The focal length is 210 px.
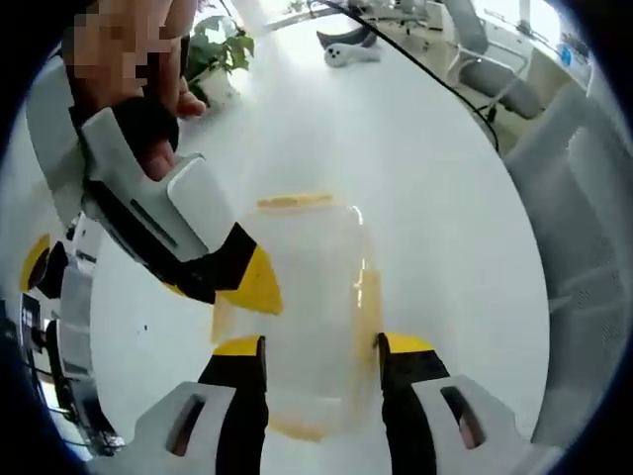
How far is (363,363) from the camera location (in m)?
0.165

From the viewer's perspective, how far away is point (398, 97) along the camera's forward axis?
0.929 ft

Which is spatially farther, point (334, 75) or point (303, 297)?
point (334, 75)

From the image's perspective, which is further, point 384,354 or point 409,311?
point 409,311

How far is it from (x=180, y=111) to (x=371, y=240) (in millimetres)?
197

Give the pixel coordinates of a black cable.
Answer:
(435, 77)

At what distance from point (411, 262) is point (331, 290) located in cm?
8.2

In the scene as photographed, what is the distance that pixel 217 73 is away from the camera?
0.354m

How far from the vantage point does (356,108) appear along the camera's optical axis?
294 millimetres

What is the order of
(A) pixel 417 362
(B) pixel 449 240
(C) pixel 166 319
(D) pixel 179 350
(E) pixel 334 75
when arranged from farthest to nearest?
(E) pixel 334 75 → (C) pixel 166 319 → (D) pixel 179 350 → (B) pixel 449 240 → (A) pixel 417 362

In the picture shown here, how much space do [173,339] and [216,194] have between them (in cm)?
29.8

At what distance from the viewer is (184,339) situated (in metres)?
0.222

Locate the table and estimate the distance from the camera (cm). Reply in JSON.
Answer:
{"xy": [414, 178], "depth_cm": 22.0}

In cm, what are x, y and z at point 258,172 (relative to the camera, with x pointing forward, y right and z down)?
(29.1, -9.3, -9.7)

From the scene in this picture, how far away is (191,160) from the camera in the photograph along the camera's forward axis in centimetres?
5.2

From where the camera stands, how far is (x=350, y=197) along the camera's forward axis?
0.233 metres

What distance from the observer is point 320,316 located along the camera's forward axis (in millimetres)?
193

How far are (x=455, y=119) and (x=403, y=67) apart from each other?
8.42 inches

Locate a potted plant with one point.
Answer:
(220, 54)

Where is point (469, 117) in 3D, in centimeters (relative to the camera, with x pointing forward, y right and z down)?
(23.2, 23.6, -19.4)

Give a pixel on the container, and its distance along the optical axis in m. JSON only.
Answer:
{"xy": [307, 307], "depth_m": 0.200}
